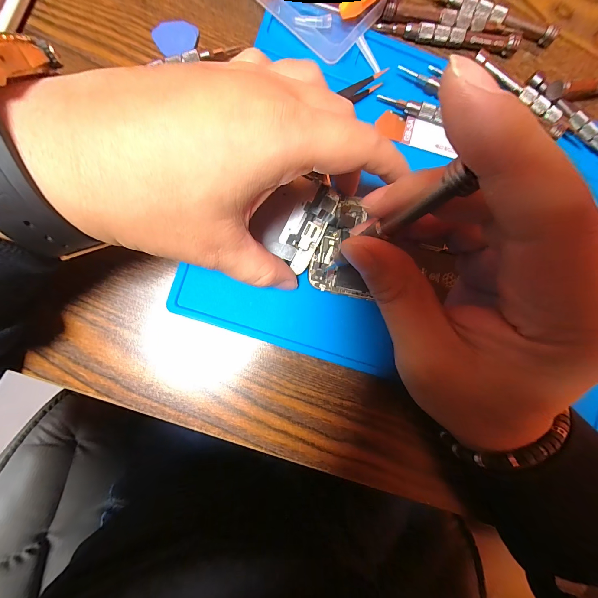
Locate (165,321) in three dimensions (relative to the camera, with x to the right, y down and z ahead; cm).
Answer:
(-8.7, 1.4, 18.0)

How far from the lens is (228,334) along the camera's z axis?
0.599 ft

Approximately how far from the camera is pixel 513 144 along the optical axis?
2.57 inches

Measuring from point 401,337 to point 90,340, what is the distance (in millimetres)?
186

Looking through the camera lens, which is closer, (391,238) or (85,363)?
(391,238)

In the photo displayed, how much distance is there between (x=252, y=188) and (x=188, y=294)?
96 millimetres

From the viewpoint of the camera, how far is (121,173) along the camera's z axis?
3.70 inches

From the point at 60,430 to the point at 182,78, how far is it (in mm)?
467

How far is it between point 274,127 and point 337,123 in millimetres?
28

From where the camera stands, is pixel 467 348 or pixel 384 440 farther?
pixel 384 440

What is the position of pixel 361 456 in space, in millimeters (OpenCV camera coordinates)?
(43, 109, 192)

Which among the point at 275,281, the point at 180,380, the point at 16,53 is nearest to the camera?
the point at 16,53

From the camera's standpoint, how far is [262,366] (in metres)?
0.186

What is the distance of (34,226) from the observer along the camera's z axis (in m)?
0.097

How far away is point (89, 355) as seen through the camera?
0.177 m

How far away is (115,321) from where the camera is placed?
0.178m

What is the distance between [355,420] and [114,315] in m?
0.174

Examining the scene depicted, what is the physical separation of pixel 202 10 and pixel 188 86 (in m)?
0.154

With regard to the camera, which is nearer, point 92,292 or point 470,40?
point 92,292

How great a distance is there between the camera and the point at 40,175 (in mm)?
88

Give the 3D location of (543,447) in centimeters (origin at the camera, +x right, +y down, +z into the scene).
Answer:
(11.3, 6.8, 12.8)

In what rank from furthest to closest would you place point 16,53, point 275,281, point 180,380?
point 180,380 → point 275,281 → point 16,53

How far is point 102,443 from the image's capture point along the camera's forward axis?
40.3 centimetres
